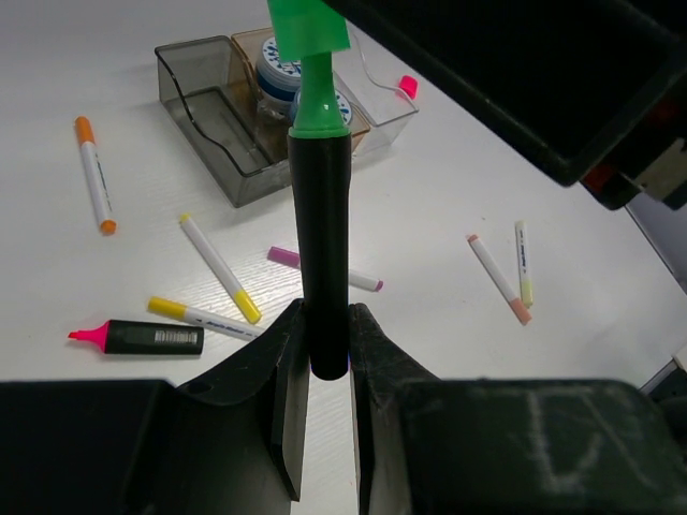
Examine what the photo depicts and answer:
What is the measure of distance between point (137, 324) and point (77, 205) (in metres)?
0.128

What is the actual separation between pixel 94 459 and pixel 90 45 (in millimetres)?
544

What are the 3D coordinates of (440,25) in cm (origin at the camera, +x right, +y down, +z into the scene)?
(1.6, -4.1, 7.2)

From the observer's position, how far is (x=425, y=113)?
23.58 inches

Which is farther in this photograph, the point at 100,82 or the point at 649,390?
the point at 649,390

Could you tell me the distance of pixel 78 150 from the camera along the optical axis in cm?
39.0

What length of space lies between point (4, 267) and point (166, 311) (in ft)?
0.415

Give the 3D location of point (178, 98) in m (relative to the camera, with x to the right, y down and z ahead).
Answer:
(-0.167, -0.165, 0.415)

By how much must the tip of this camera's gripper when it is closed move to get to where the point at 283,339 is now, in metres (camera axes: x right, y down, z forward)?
(-0.010, 0.003, -0.045)

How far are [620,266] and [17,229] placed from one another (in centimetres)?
73.4

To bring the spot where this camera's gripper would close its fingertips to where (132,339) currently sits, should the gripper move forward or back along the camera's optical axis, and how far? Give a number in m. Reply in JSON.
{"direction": "forward", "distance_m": 0.178}

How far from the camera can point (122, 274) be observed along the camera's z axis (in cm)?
35.9

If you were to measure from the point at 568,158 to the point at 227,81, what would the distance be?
18.75 inches

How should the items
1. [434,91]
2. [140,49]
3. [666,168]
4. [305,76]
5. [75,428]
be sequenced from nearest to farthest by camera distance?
[75,428] → [666,168] → [305,76] → [140,49] → [434,91]

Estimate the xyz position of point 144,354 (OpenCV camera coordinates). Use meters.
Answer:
(-0.164, 0.074, 0.339)

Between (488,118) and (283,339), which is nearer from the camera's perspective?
(488,118)

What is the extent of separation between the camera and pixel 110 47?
45.1cm

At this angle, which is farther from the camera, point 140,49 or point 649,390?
point 649,390

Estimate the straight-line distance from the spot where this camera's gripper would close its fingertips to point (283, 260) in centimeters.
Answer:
27.5

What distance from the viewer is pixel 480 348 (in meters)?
0.465

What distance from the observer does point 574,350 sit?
51.6 cm

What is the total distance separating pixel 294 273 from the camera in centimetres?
42.0

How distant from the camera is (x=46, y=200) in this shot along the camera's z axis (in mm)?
361

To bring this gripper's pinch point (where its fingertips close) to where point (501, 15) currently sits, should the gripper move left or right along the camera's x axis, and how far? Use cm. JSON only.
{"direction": "right", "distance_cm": 3.1}

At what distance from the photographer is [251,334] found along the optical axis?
372 mm

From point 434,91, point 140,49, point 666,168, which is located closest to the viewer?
point 666,168

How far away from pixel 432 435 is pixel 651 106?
0.063 meters
